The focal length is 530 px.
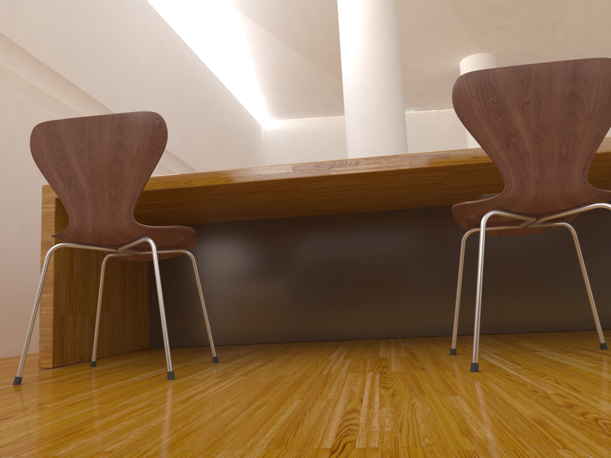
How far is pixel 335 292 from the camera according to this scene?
91.6 inches

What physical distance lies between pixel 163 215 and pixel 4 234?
0.77 m

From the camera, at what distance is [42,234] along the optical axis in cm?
177

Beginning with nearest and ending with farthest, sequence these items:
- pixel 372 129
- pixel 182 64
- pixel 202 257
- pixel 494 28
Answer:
pixel 202 257 → pixel 372 129 → pixel 182 64 → pixel 494 28

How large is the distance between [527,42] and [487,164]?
526 cm

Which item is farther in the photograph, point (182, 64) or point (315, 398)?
point (182, 64)

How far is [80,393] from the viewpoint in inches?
44.7

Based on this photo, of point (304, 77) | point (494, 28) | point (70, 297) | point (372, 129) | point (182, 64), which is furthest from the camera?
point (304, 77)

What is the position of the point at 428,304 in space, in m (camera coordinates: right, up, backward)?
(0.53, -0.32, -2.27)

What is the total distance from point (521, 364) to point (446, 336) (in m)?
1.04

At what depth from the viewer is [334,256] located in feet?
7.70

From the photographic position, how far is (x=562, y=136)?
3.97 ft

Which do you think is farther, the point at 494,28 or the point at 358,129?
the point at 494,28

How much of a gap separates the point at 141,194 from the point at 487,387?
1278 millimetres

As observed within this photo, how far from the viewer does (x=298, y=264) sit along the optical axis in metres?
2.37

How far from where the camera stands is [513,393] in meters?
0.89

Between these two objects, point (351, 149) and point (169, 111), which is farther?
point (169, 111)

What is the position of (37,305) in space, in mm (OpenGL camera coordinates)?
(-700, -199, -1383)

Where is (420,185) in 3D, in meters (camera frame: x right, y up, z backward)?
(0.41, 0.15, -1.87)

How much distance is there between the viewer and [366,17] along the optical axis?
3.68 metres

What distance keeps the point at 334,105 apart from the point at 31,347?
6.01m

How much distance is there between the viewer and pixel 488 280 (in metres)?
2.24

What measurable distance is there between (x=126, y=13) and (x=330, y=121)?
4781 mm
